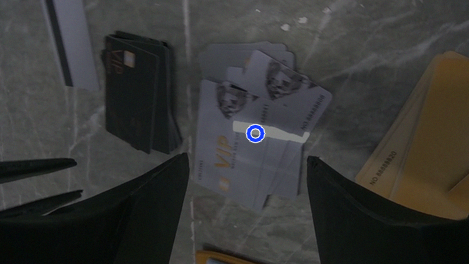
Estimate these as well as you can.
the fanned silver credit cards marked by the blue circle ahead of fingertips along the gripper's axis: 32 mm
